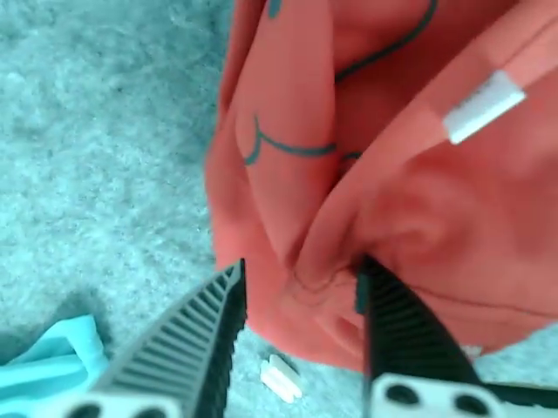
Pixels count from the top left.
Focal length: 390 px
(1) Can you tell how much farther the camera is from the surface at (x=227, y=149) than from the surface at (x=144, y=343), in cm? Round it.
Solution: 5 centimetres.
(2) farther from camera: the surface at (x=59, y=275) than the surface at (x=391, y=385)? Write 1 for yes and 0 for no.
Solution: 1
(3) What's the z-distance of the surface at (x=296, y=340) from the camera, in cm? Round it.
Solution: 16 centimetres.
